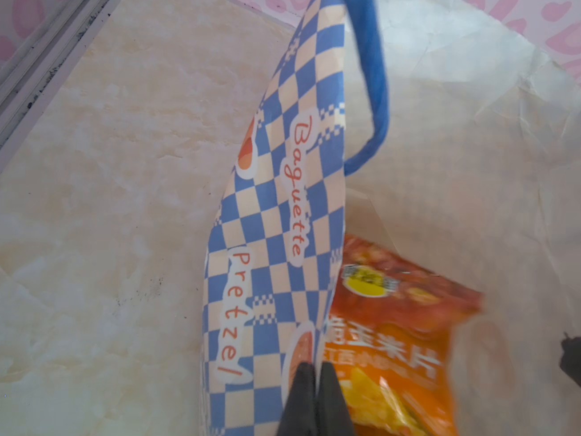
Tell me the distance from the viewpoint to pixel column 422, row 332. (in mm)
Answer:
Around 171mm.
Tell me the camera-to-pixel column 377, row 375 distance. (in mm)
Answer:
Around 163mm.
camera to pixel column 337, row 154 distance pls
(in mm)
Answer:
Around 80mm.
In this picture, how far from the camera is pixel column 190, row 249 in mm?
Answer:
Around 334mm.
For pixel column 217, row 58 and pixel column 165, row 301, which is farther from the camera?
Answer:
Pixel column 217, row 58.
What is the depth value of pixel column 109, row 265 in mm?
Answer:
Around 309mm.
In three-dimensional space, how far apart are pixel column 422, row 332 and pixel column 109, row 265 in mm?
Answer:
Around 289mm.
